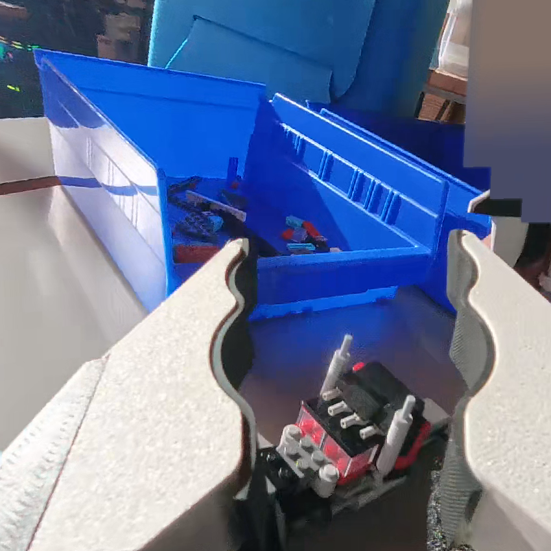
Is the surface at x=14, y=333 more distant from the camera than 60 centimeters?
Nope.
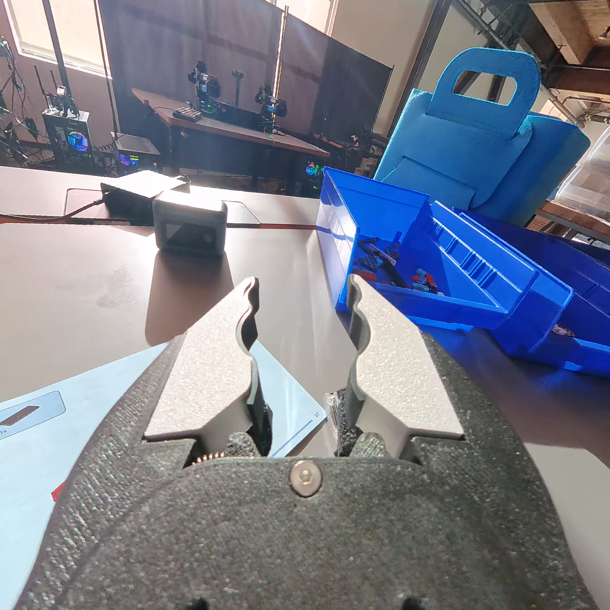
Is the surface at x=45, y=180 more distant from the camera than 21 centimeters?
Yep.
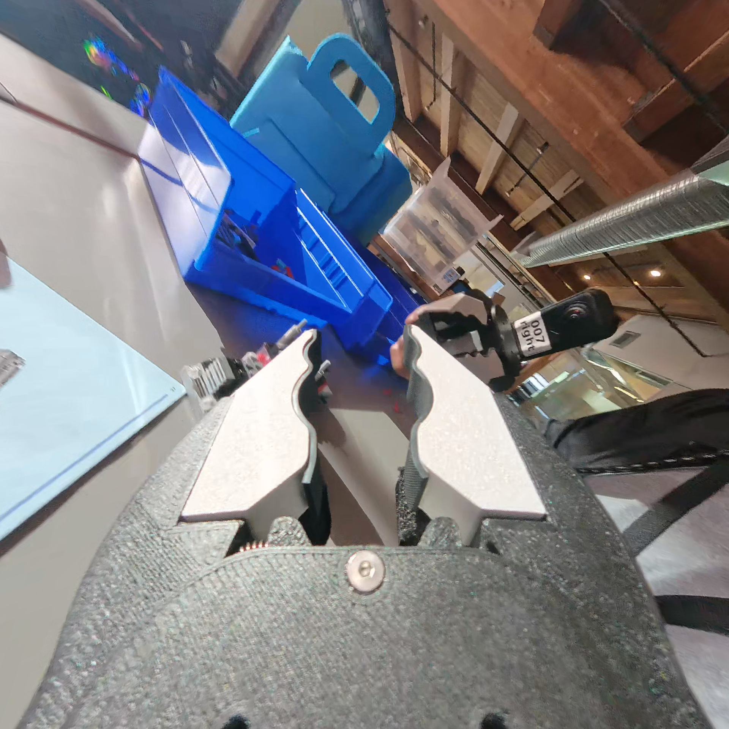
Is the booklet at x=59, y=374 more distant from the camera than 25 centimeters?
Nope.
